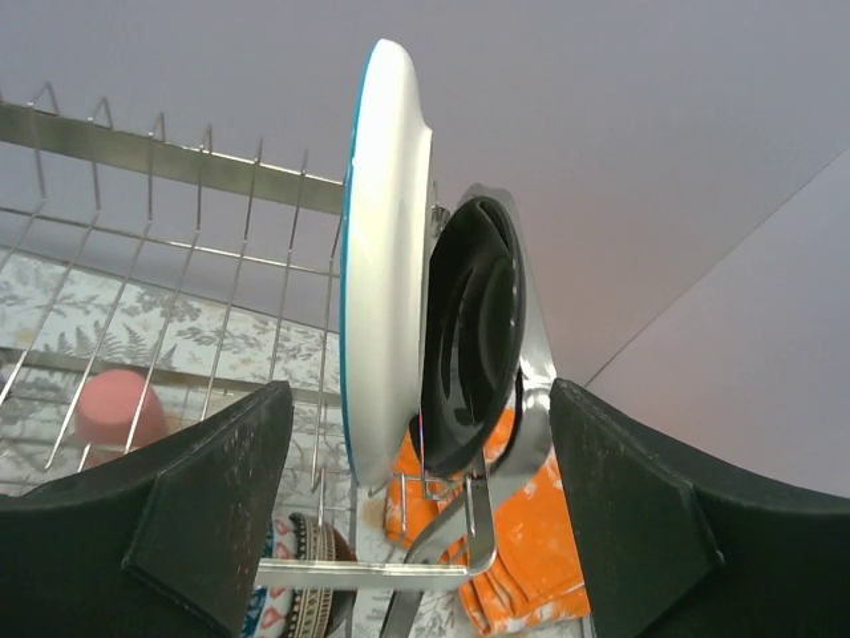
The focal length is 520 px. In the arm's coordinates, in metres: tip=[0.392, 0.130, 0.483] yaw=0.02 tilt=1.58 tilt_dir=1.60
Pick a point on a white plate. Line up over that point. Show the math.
White plate: at (385, 231)
Spot straight below the gripper: below the image
Error right in the image ≈ -0.017 m
Error up in the image ≈ 0.049 m
Image right, in the arm's axes = (cos(yaw), sin(yaw)) = (cos(0.02), sin(0.02)) = (1.000, 0.020)
Image up, in the arm's axes = (-sin(yaw), cos(yaw)) = (-0.020, 1.000)
Move = error right * image right + error up * image up = -0.017 * (1.000, 0.020) + 0.049 * (-0.020, 1.000) = (-0.018, 0.049) m
Goal = tip + move = (0.392, 0.130) + (-0.018, 0.049) = (0.374, 0.179) m
Distance to move = sqrt((-0.018)^2 + 0.049^2) = 0.052 m
Lined up to begin with (within 0.02 m)? 0.052 >= 0.02, so no
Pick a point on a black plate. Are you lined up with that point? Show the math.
Black plate: at (476, 279)
Spot straight below the gripper: below the image
Error right in the image ≈ 0.050 m
Error up in the image ≈ 0.123 m
Image right, in the arm's axes = (cos(yaw), sin(yaw)) = (cos(0.02), sin(0.02)) = (1.000, 0.020)
Image up, in the arm's axes = (-sin(yaw), cos(yaw)) = (-0.020, 1.000)
Move = error right * image right + error up * image up = 0.050 * (1.000, 0.020) + 0.123 * (-0.020, 1.000) = (0.048, 0.124) m
Goal = tip + move = (0.392, 0.130) + (0.048, 0.124) = (0.440, 0.254) m
Distance to move = sqrt(0.048^2 + 0.124^2) = 0.133 m
Lined up (within 0.02 m)? 0.133 >= 0.02, so no
